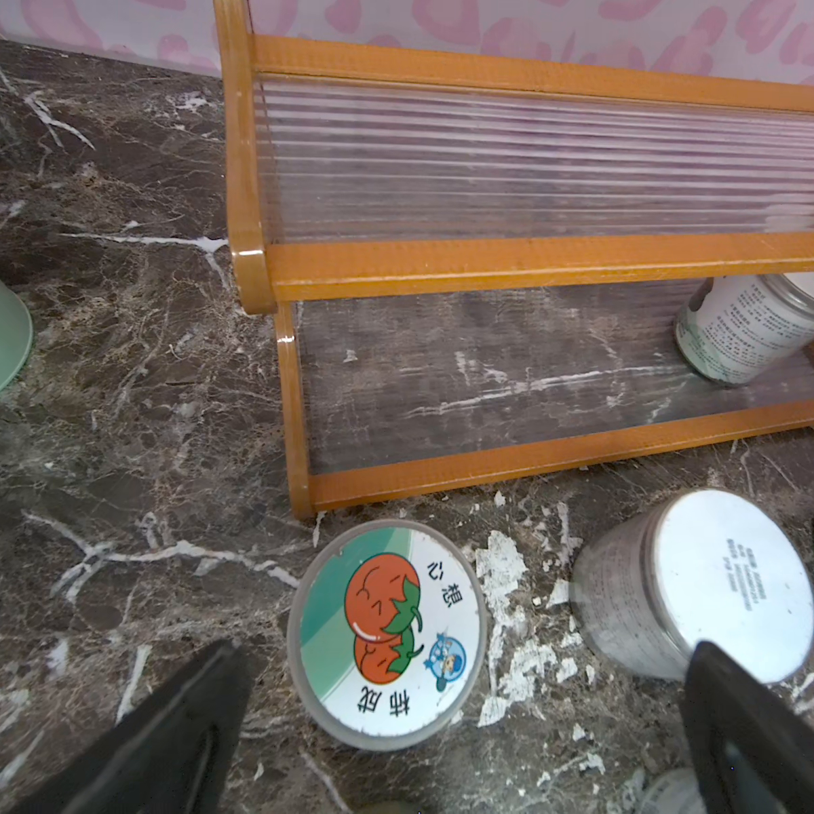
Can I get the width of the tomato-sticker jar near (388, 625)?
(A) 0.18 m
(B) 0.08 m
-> (B)
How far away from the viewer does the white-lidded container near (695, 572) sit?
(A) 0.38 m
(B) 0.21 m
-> (B)
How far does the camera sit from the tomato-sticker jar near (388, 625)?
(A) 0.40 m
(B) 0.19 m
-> (B)
